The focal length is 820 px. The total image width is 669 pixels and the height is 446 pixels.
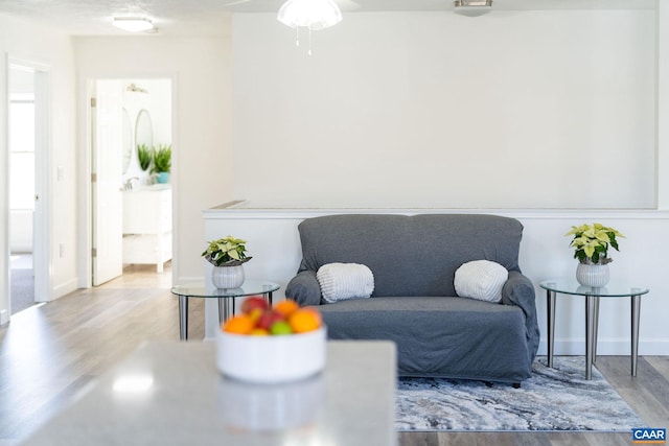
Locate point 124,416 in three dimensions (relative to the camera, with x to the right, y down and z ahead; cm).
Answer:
(-41, 37, 159)

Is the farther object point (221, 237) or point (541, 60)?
point (541, 60)

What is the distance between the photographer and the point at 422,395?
164 inches

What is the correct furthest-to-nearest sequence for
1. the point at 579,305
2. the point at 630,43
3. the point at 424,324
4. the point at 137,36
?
the point at 137,36 > the point at 630,43 > the point at 579,305 > the point at 424,324

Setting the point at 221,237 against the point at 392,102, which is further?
the point at 392,102

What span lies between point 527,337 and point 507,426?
2.39 ft

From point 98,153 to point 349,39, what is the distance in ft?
9.08

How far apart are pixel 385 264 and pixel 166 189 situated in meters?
4.86

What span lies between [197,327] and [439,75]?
2.62m

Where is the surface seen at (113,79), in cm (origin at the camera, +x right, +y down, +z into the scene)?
(-202, -131, 748)

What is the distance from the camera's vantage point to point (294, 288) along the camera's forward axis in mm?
4414

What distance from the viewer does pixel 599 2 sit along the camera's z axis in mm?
5855

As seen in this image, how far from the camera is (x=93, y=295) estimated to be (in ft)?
23.6

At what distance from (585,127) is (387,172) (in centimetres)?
153

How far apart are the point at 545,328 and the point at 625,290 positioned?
0.69m

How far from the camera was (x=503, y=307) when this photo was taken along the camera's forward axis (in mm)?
4258

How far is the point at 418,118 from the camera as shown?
20.6ft

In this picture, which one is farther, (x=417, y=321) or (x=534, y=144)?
(x=534, y=144)

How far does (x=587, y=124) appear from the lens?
6176 mm

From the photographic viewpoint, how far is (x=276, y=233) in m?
5.16

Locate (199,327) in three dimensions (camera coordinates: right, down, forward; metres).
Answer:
(-0.98, 0.75, 5.91)

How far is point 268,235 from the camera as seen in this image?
516 cm

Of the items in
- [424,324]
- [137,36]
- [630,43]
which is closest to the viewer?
[424,324]
